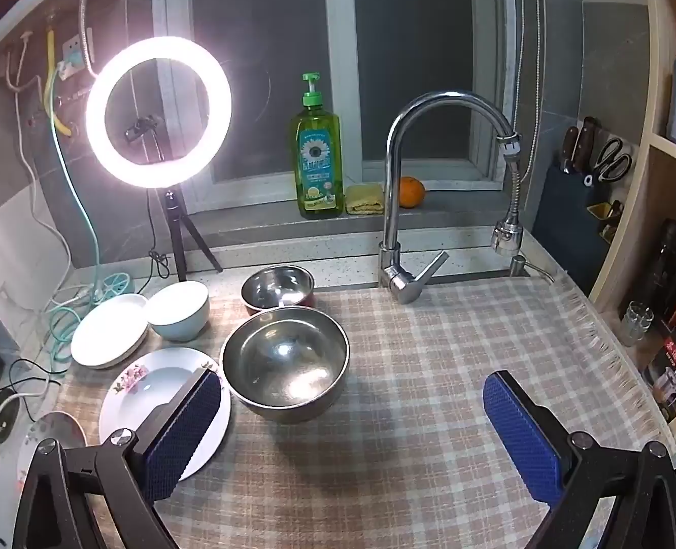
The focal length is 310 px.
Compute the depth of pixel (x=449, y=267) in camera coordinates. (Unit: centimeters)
Close to 60.4 centimeters.

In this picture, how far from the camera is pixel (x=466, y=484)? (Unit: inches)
Roughly 10.0 inches from the viewpoint.

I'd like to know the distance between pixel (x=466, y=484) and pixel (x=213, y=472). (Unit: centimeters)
Best guess: 27.5 centimeters.

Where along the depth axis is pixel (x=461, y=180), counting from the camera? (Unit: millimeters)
Approximately 699 millimeters.

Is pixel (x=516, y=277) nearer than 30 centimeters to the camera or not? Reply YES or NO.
NO

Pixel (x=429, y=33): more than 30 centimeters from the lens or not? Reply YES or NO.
YES

